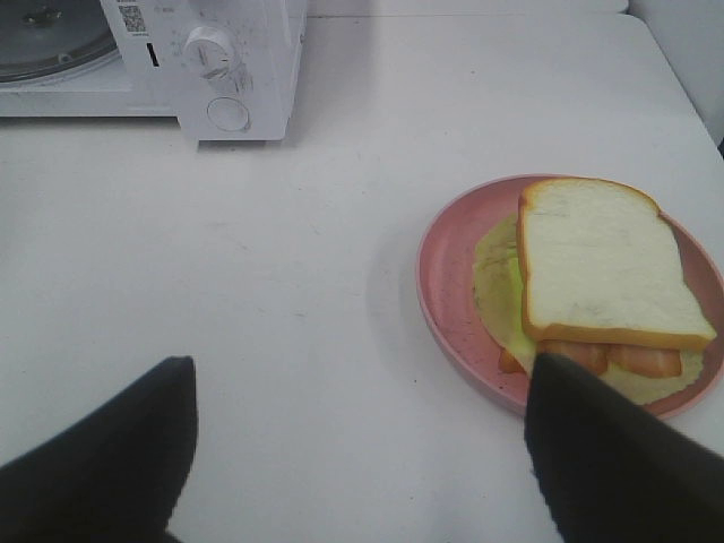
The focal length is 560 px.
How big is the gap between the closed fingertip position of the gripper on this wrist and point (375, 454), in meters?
0.254

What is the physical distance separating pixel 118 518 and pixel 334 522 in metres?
0.274

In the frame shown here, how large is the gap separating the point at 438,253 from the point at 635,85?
0.323 meters

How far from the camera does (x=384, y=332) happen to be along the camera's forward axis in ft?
1.345

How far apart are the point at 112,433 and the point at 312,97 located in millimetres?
536

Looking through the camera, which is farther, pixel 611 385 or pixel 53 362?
pixel 53 362

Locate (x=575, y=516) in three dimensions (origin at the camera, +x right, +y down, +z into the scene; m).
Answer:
(0.037, 0.047, 0.100)

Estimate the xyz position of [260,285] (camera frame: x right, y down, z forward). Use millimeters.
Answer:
(-78, 27, 438)

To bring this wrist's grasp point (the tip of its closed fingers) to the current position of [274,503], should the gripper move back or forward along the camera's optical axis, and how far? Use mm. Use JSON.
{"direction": "forward", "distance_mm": 218}

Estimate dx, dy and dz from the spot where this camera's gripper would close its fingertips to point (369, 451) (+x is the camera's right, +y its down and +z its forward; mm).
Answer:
(5, 95, 235)

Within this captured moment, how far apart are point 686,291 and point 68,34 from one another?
1.903ft

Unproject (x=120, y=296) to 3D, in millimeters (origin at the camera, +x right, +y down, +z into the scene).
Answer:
(-184, 35, 434)

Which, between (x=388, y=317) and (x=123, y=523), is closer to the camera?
(x=123, y=523)

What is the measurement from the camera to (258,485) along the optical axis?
0.345 metres

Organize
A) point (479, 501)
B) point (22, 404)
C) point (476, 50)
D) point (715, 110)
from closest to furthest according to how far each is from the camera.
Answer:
point (479, 501), point (22, 404), point (715, 110), point (476, 50)

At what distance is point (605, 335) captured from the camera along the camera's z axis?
1.146 ft

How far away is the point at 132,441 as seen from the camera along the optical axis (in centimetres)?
8.9

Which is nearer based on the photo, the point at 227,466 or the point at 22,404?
the point at 227,466

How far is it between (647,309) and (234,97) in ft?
1.158

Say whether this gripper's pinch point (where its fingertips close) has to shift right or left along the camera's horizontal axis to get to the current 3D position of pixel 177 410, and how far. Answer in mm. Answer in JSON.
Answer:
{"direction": "left", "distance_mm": 35}

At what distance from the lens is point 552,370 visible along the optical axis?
10.7 centimetres

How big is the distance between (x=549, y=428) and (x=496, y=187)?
36.7 cm

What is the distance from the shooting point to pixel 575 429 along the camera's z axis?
0.323 feet

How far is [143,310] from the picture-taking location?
0.427 m

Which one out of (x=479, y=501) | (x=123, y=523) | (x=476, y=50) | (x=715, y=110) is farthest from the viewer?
(x=476, y=50)

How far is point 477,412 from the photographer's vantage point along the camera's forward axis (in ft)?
1.215

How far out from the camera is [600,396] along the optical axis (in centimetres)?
9.7
